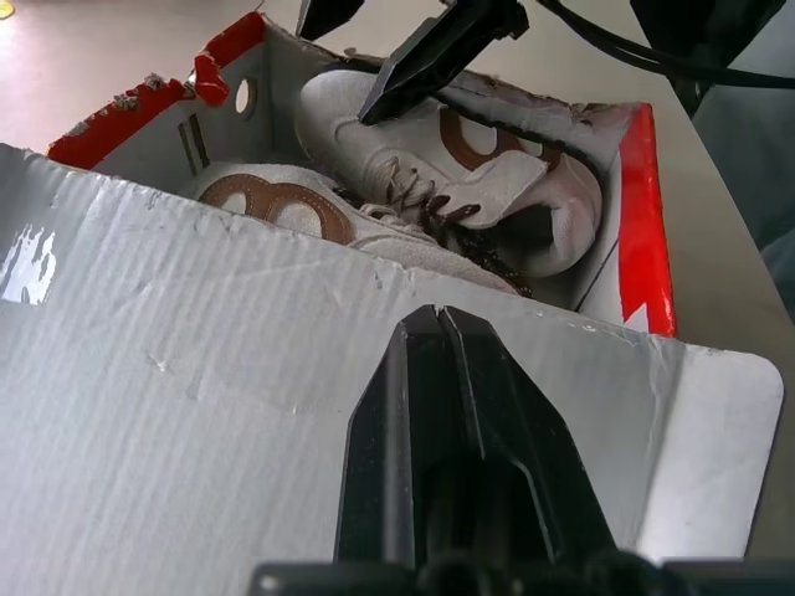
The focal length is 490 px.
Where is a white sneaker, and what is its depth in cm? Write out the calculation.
Pixel: (420, 155)
Edges: (301, 99), (594, 237)
Apparent span = sqrt((594 - 301)^2 + (237 - 99)^2) = 324 px
Physical span ≈ 13.9 cm
Depth = focal length * physical span / apparent span = 490 * 13.9 / 324 = 21.0 cm
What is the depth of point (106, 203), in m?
0.13
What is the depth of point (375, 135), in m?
0.21
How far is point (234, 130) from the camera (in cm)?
21.9
